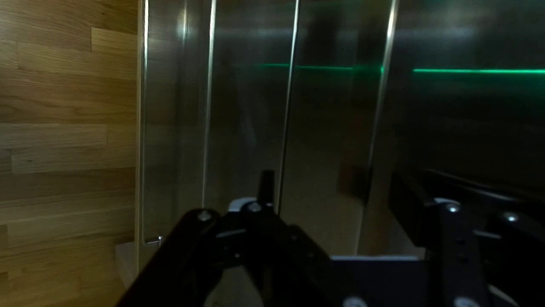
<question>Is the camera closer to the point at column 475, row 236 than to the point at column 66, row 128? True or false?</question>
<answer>True.</answer>
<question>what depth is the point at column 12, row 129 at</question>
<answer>67.0 centimetres.</answer>
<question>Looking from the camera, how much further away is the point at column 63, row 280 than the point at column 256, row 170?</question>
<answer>49.9 centimetres.</answer>
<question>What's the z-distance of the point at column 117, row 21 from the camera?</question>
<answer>75.0 centimetres.</answer>
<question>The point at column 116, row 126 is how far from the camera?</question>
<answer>79.0 centimetres.</answer>
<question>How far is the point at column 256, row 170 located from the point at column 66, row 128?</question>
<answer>65.0 centimetres.</answer>
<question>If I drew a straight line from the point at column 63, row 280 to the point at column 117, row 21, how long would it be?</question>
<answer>65.2 centimetres.</answer>
